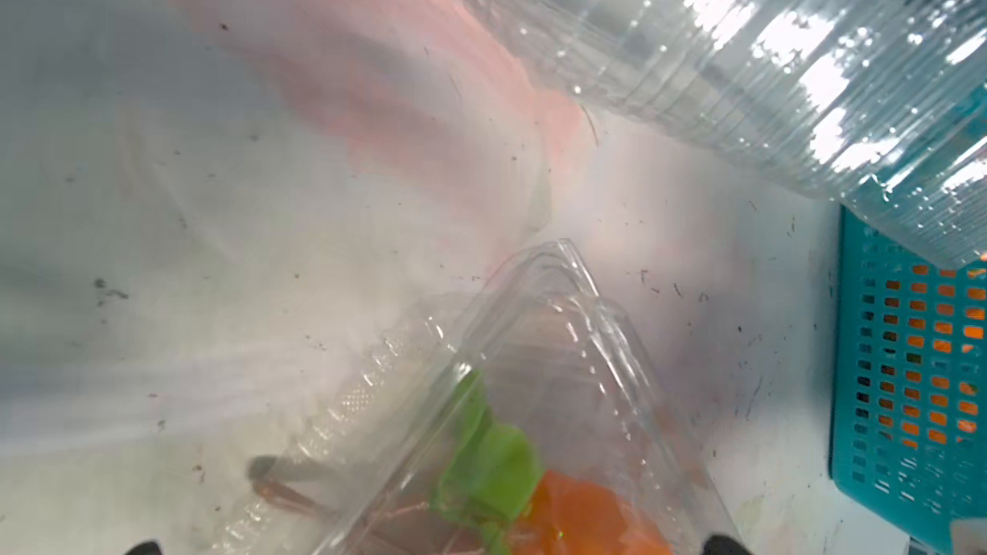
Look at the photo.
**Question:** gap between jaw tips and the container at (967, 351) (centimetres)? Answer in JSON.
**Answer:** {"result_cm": 39.5}

